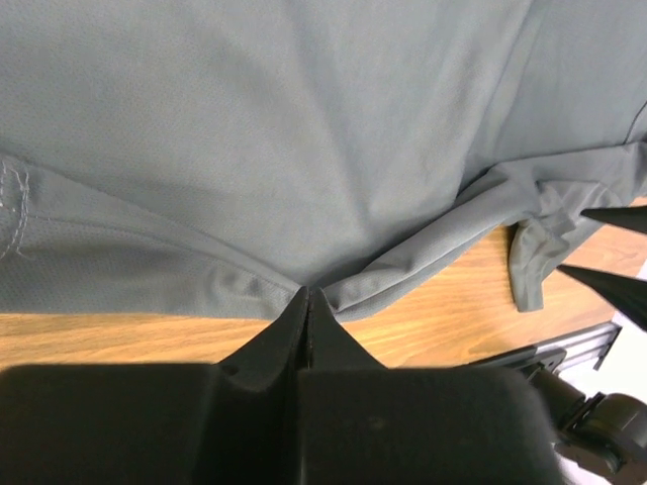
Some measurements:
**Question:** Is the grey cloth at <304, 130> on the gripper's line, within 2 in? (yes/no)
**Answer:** yes

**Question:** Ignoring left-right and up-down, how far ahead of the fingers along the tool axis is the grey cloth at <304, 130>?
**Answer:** about 7.1 cm

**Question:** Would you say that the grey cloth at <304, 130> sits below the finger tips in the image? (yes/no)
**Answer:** no

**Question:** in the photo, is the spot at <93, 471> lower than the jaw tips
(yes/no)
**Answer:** yes

